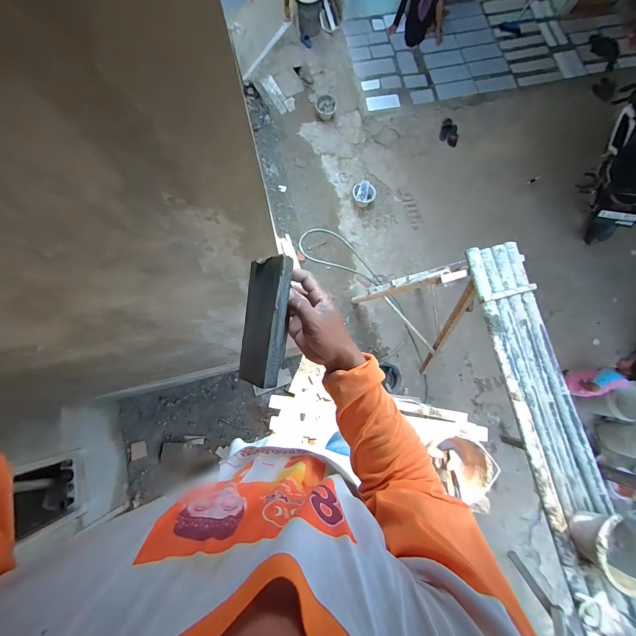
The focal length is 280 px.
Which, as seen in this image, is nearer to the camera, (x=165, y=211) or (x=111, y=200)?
(x=111, y=200)

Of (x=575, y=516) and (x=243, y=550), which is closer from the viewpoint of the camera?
(x=243, y=550)

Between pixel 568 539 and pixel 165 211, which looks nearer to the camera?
pixel 165 211

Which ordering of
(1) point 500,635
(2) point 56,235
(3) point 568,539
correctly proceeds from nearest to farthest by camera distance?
1. (1) point 500,635
2. (2) point 56,235
3. (3) point 568,539

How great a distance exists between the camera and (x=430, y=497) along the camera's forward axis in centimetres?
32.0

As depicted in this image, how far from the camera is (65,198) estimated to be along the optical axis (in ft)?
1.190

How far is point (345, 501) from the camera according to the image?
29.9 centimetres

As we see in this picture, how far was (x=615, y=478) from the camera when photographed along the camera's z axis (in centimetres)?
161.9

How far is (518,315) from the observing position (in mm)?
1436

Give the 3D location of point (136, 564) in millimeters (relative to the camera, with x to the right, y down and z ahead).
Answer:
(-124, 169, 190)

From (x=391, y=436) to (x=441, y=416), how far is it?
4.129 ft

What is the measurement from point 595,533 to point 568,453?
29.8cm

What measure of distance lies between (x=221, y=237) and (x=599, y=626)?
2.092 metres

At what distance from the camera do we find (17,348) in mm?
797

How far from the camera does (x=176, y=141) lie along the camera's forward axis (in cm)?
31.8

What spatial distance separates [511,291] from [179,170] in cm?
161.1

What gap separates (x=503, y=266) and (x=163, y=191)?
1.636 meters

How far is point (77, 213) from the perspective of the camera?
15.44 inches

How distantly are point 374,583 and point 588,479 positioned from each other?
175.6 centimetres

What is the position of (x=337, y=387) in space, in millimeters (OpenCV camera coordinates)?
(25, 88, 352)

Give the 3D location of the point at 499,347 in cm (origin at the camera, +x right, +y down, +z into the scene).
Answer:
(91.2, 15.0, 139.0)

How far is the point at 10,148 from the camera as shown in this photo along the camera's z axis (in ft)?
0.947

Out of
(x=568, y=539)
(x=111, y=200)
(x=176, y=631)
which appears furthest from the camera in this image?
(x=568, y=539)
